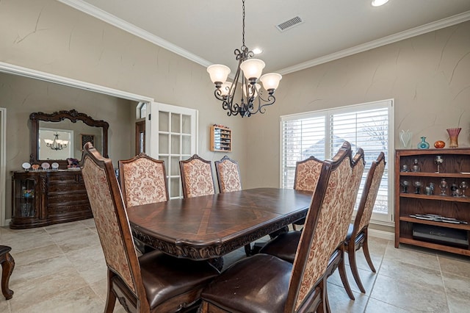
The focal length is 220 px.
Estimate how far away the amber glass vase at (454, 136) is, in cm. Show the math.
Edge pixels: (454, 127), (454, 147)
Real size: about 24.1 cm
Size in the image = 147 - 127 = 20 px
Distance = focal length * real size / size in the image = 220 * 24.1 / 20 = 265.1 cm
